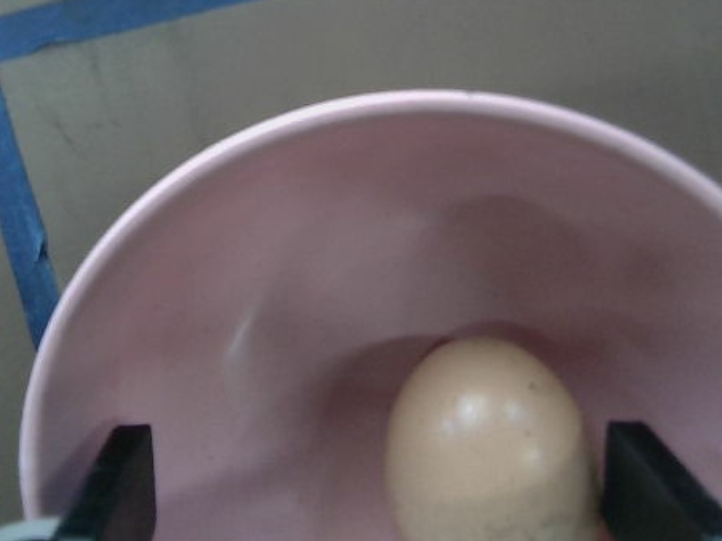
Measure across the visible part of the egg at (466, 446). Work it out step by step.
Actual span ≈ 3.8 cm
Opposite edges: (387, 446), (587, 446)
Span in the image = 587 - 387 = 200 px
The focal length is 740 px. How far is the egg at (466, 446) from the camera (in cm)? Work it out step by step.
Depth = focal length · actual span / span in the image = 740 · 3.8 / 200 = 14.1 cm
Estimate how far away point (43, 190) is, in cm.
17.5
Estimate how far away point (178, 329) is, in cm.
15.1
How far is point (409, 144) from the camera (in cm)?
13.5
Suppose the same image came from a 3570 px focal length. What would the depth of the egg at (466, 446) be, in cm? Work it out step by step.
Depth = focal length · actual span / span in the image = 3570 · 3.8 / 200 = 67.8 cm
